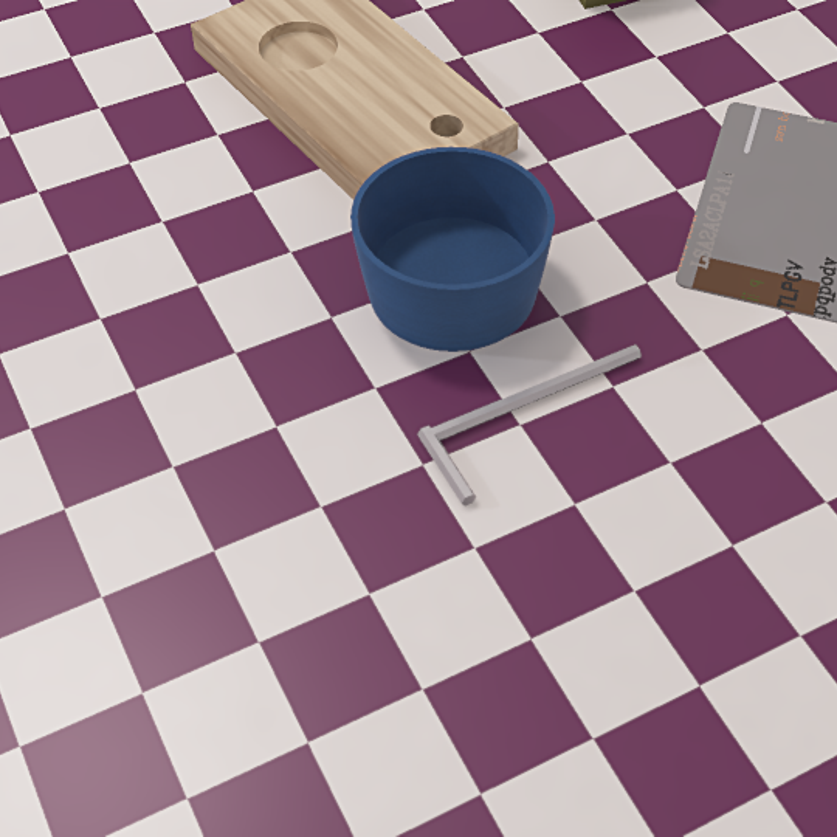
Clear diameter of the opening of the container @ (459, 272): 5.2 cm
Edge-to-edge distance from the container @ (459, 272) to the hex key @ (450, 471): 1.9 cm
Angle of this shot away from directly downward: 38°
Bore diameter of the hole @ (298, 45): 2.6 cm
